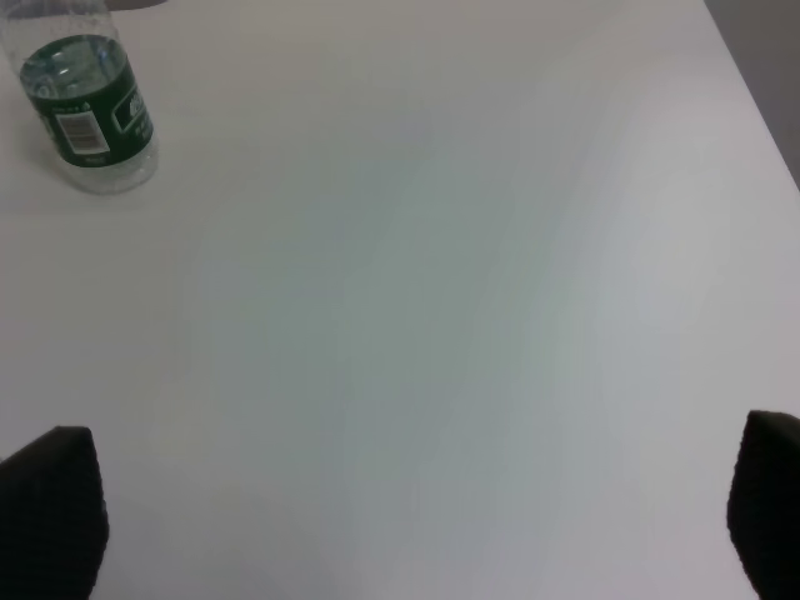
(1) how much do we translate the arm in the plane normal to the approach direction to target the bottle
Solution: 17 centimetres left, 5 centimetres up.
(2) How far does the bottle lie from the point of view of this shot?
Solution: 38 centimetres.
